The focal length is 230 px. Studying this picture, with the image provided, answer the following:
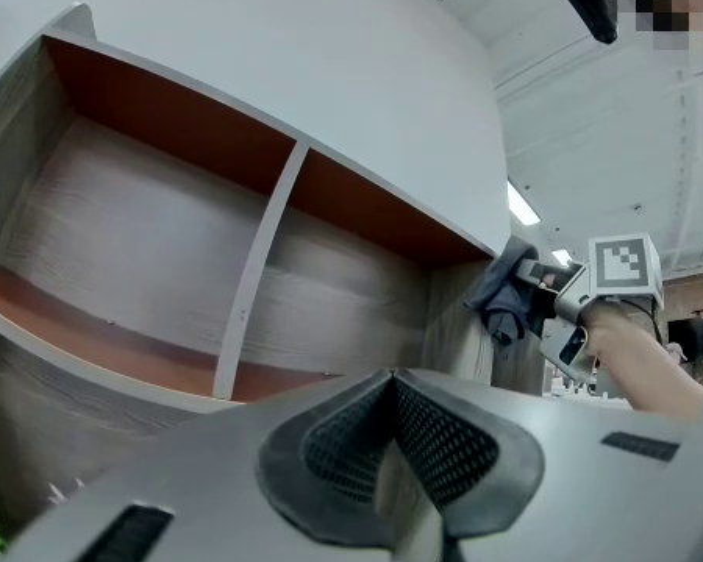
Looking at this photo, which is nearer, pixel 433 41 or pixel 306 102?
pixel 306 102

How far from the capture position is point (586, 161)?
1251 millimetres

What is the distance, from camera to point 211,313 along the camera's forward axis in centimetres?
26.3

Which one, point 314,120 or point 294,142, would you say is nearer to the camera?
point 294,142

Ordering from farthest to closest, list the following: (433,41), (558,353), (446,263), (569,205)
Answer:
(569,205)
(433,41)
(446,263)
(558,353)

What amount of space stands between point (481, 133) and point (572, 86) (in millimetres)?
1264

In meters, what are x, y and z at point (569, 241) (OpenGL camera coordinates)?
(2.976, 0.487, -2.372)

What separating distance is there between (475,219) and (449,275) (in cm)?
24.5

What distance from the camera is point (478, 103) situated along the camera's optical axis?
64.9 cm

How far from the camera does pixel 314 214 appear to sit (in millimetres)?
319

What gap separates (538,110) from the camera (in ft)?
3.57

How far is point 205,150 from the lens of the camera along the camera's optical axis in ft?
0.72

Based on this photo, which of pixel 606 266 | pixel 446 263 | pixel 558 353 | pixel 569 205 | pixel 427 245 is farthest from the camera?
pixel 569 205

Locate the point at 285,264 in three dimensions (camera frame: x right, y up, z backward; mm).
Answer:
(-86, 20, -306)

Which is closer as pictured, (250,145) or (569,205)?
(250,145)

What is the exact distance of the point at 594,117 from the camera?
895mm

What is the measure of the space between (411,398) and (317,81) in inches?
19.28

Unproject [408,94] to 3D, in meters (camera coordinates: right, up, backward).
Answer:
(0.125, 0.455, -0.457)

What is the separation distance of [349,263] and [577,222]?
10.570ft

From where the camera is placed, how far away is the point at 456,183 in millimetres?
505

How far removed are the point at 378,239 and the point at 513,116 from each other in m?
1.83

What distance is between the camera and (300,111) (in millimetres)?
328

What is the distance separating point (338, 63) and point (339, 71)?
1.03 inches
